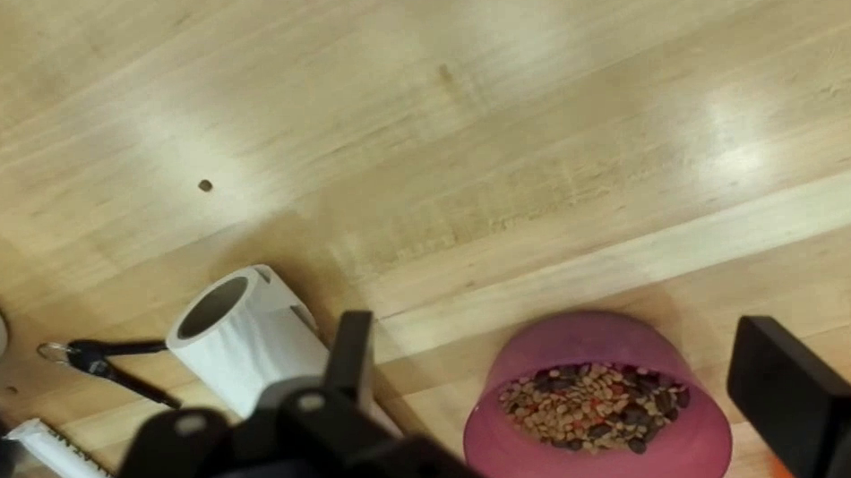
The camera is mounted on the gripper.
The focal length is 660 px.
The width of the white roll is 2 in.
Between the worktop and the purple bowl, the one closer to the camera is the worktop.
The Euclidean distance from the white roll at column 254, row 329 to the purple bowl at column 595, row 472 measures 7 in.
